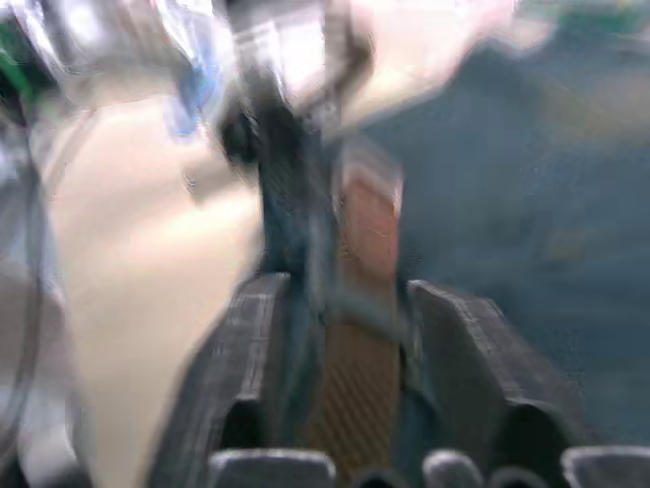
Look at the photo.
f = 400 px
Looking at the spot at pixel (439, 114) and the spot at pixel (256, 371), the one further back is the spot at pixel (439, 114).
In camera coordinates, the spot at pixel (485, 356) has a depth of 6.6 centimetres.
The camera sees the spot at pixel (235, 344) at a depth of 6.5 centimetres.
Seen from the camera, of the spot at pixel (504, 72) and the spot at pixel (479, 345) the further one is the spot at pixel (504, 72).
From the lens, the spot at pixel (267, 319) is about 6.9 centimetres away.
